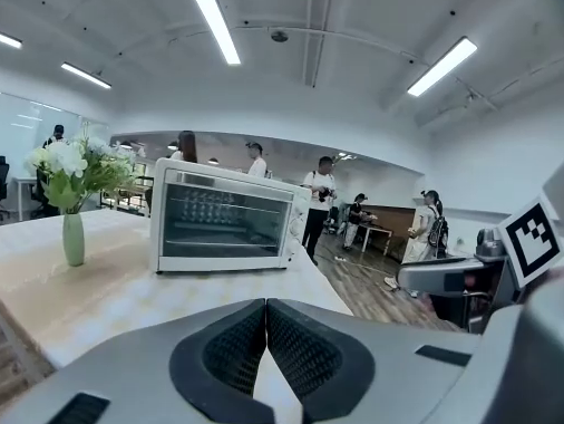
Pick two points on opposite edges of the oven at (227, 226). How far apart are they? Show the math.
Actual size: about 26.3 cm
Edges: (224, 271), (231, 170)
Size in the image = sqrt((231 - 224)^2 + (271 - 170)^2) = 101 px
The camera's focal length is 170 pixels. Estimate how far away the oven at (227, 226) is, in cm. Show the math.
Depth = focal length * actual size / size in the image = 170 * 26.3 / 101 = 44.3 cm
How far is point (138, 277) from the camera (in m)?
0.34
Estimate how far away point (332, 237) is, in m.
5.84
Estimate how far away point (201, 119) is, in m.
3.52
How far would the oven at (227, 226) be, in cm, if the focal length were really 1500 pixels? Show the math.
Depth = focal length * actual size / size in the image = 1500 * 26.3 / 101 = 390.6 cm
